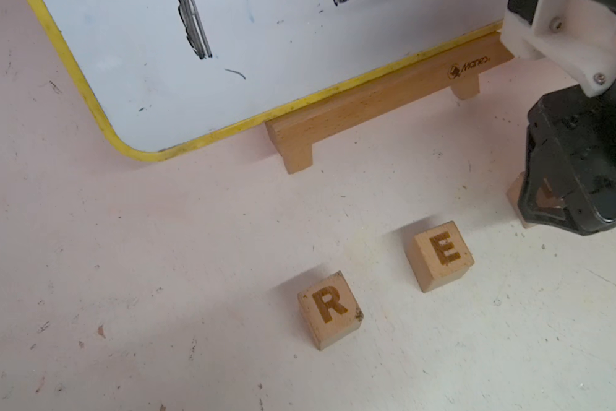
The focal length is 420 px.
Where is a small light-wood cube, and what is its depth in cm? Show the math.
Location: (329, 306)
Edges: (307, 323), (353, 298)
Size in pixels = √((353 - 307)² + (323 - 298)²) = 52 px
Real size ≈ 3.0 cm
Distance from the camera = focal length × real size / size in pixels = 420 × 3.0 / 52 = 24.2 cm
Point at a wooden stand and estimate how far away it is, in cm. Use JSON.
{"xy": [453, 69], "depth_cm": 29.0}
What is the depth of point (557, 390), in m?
0.26
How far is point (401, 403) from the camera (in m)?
0.25
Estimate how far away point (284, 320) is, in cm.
26.5
